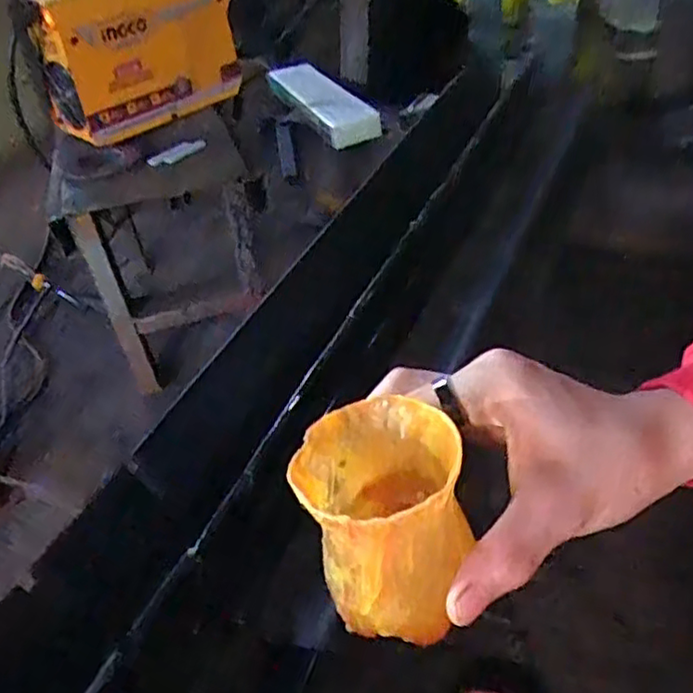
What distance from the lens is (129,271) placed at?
1130 millimetres

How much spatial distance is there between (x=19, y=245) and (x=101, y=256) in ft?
1.935

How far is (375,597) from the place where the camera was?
23.2cm

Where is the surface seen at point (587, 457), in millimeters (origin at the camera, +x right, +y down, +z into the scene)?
(91, 42, 251)

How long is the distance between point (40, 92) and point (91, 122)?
87 mm

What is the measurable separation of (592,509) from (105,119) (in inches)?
31.15

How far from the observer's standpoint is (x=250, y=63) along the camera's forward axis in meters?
1.280

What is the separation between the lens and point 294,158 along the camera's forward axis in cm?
137.9

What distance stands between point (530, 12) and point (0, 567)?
1.084 meters

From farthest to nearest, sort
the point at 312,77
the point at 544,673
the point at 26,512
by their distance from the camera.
the point at 312,77 > the point at 26,512 > the point at 544,673

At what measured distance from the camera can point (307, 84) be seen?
109.0cm

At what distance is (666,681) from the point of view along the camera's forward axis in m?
0.558

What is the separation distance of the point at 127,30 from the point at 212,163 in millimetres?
179

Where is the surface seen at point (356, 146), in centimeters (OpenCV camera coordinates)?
(1.6, -33.1, 109.6)

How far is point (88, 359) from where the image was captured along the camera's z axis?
0.987 m

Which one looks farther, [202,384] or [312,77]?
[312,77]

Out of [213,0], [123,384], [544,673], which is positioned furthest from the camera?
[123,384]

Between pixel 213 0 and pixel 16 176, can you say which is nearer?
pixel 213 0

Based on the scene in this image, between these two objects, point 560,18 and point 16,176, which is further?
point 16,176

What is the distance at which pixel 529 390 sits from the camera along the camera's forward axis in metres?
0.260

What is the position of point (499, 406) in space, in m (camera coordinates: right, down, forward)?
(0.060, 0.024, 0.260)

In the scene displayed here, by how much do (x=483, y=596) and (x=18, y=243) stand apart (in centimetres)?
124.1

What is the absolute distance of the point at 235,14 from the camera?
1274mm
